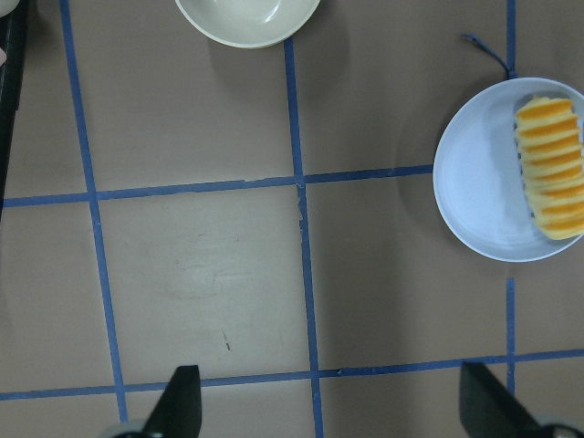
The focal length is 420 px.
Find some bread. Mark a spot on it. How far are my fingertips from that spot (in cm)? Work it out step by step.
Where the fingertips would meet: at (327, 372), depth ≈ 16.0 cm
Bread: at (546, 122), depth ≈ 43.9 cm
Ahead = object depth − fingertip depth = 43.9 − 16.0 = 27.9 cm
Right of the fingertips ≈ 24.9 cm
Down from the fingertips ≈ -15.8 cm
Total distance = √(ahead² + right² + down²) = √(27.9² + 24.9² + (-15.8)²) = 40.6 cm
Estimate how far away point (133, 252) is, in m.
0.501
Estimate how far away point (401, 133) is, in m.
0.481
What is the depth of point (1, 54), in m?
0.419
